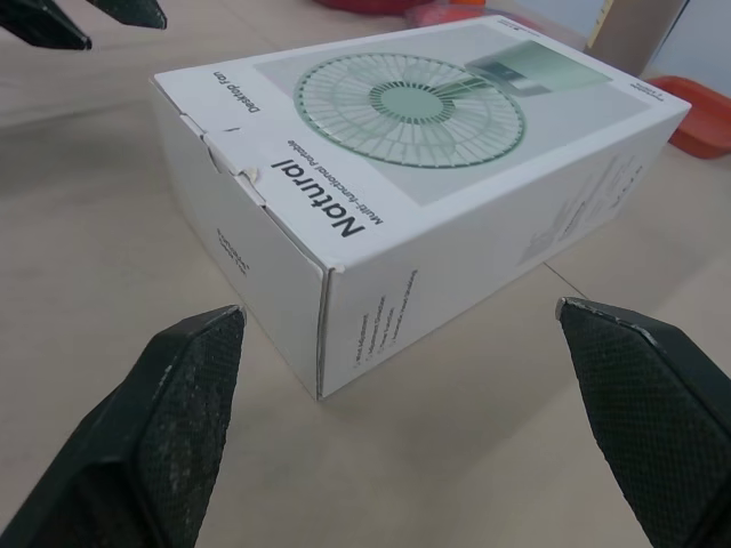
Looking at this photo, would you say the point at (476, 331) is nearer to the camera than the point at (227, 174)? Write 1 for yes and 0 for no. 0
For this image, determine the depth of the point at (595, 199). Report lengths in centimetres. 26.5
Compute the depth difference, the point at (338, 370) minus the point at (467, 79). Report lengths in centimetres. -4.8
